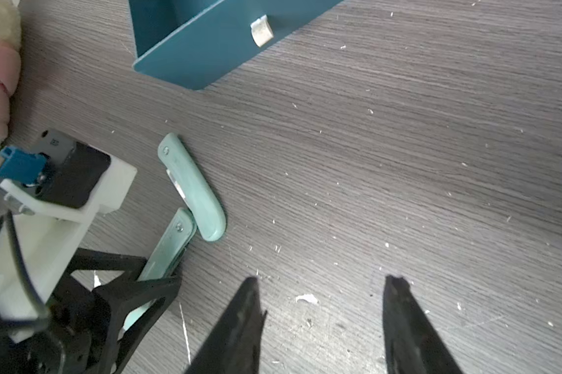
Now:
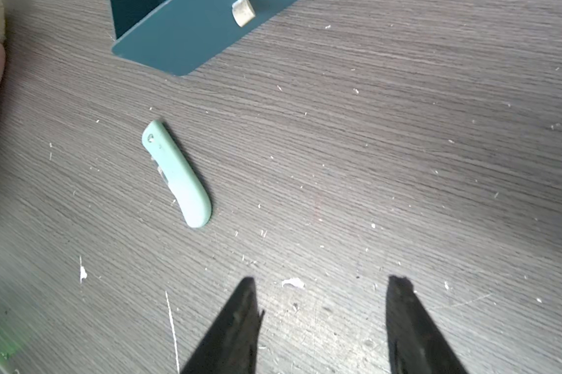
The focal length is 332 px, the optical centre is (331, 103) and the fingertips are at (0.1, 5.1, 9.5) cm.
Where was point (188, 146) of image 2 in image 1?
[204, 159]
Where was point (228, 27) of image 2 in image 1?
[246, 46]
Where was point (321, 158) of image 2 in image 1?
[335, 176]
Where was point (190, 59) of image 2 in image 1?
[207, 74]
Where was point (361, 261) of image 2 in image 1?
[374, 279]
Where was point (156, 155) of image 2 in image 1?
[172, 167]
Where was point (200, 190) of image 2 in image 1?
[215, 203]
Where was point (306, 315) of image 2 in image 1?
[320, 331]
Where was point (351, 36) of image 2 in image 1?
[366, 57]
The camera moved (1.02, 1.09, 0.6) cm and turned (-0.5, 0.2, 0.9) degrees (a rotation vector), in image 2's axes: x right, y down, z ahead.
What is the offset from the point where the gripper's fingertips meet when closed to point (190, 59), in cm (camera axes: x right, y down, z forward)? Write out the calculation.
Match in image 1: (207, 74)
Lens distortion: small
Corrected for the turn = (207, 74) rotated by (0.5, -0.2, -0.9) degrees = (205, 73)
Shift in x = 205 - 190 = 15 px
Pixels from centre = 205 - 331 = -126 px
Depth = (focal length * move right - pixels from centre * move ahead) / shift = (332 * 1.02 - (-126) * 0.6) / 15 = (338.64 - (-75.6)) / 15 = 414.24 / 15 = 27.6 cm
Right of the camera: about -11.8 cm
Down from the camera: about -3.4 cm
Offset = (right, down, depth) - fingertips = (-11.8, -3.4, 27.6) - (0.1, 5.1, 9.5) = (-11.9, -8.5, 18.1) cm
If I closed now, would that point be between the fingertips? no
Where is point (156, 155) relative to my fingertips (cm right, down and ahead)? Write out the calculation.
Match in image 1: (172, 167)
Lens distortion: small
Corrected for the turn = (172, 167) rotated by (0.5, -0.2, -0.9) degrees = (172, 167)
Shift in x = 172 - 156 = 16 px
Pixels from centre = 172 - 331 = -159 px
Depth = (focal length * move right - pixels from centre * move ahead) / shift = (332 * 1.02 - (-159) * 0.6) / 16 = (338.64 - (-95.4)) / 16 = 434.04 / 16 = 27.1 cm
Right of the camera: about -14.3 cm
Down from the camera: about 4.0 cm
Offset = (right, down, depth) - fingertips = (-14.3, 4.0, 27.1) - (0.1, 5.1, 9.5) = (-14.4, -1.1, 17.6) cm
If I closed now, would that point be between the fingertips? no
